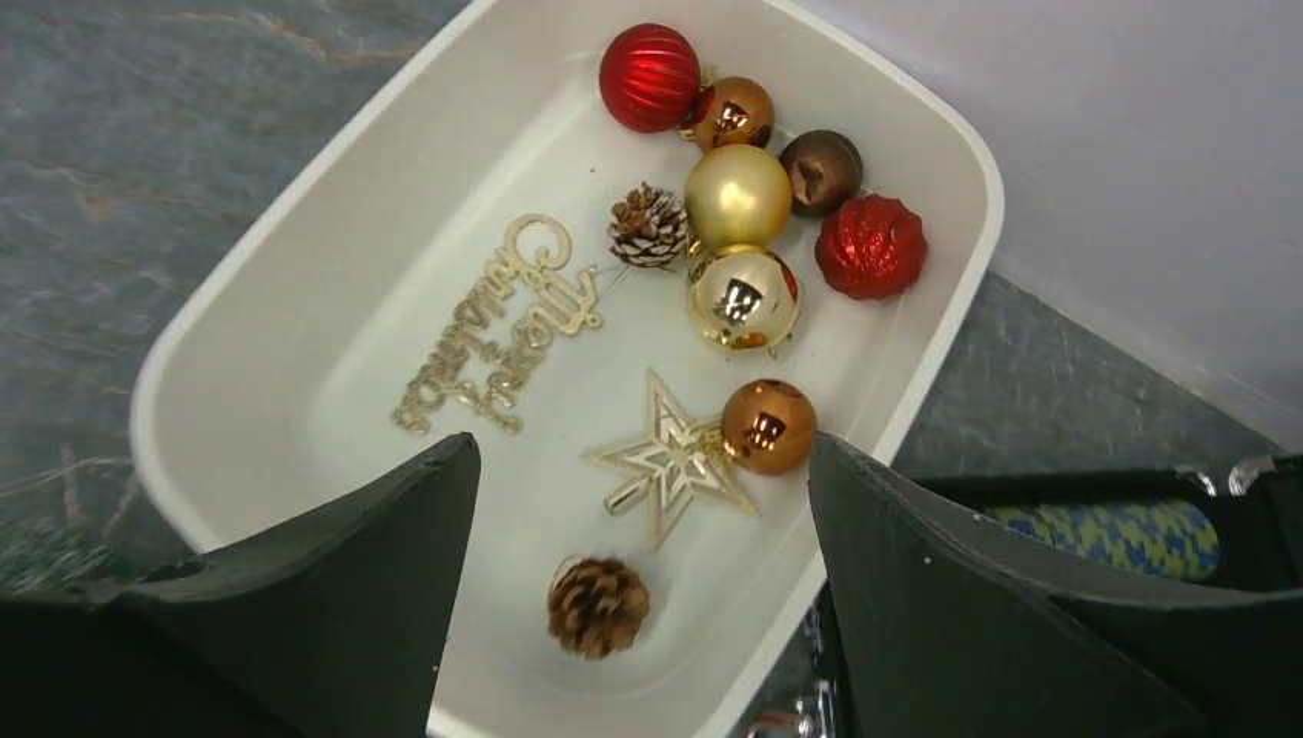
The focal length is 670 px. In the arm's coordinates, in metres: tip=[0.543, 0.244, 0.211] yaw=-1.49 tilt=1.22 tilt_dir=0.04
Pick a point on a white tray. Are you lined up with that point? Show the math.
White tray: at (308, 308)
Going straight down, the gripper lands at: (610, 530)
Error right in the picture: about -0.149 m
Error up in the picture: about 0.099 m
Picture right, in the arm's axes = (cos(yaw), sin(yaw)) = (cos(-1.49), sin(-1.49)) = (0.081, -0.997)
Picture up, in the arm's axes = (-sin(yaw), cos(yaw)) = (0.997, 0.081)
Move = error right * picture right + error up * picture up = -0.149 * (0.081, -0.997) + 0.099 * (0.997, 0.081) = (0.087, 0.157) m
New position = tip + move = (0.543, 0.244) + (0.087, 0.157) = (0.630, 0.401) m
Distance to move = sqrt(0.087^2 + 0.157^2) = 0.179 m
Lined up (within 0.02 m)? 0.179 >= 0.02, so no
